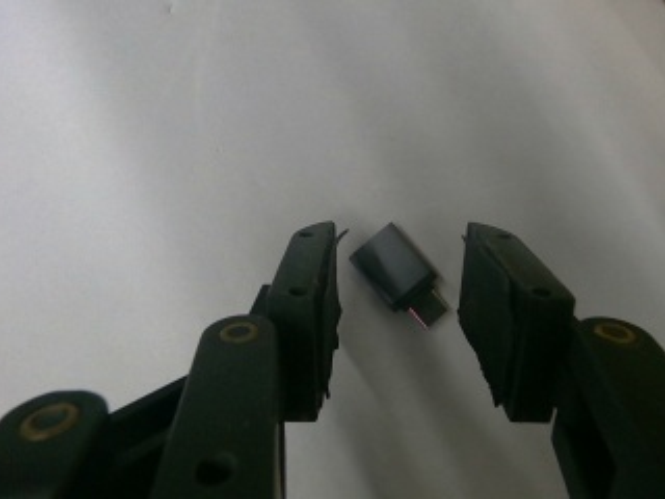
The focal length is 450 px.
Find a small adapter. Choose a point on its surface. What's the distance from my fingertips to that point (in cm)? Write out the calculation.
Where the fingertips would meet: at (400, 275), depth ≈ 11.2 cm
Small adapter: at (397, 271), depth ≈ 11.4 cm
Ahead = object depth - fingertip depth = 11.4 - 11.2 = 0.2 cm
Right of the fingertips ≈ -0.1 cm
Down from the fingertips ≈ -0.1 cm
Total distance = sqrt(ahead^2 + right^2 + down^2) = sqrt(0.2^2 + (-0.1)^2 + (-0.1)^2) = 0.2 cm
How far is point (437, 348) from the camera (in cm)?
11.8
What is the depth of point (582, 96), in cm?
12.6
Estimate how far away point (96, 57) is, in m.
0.13
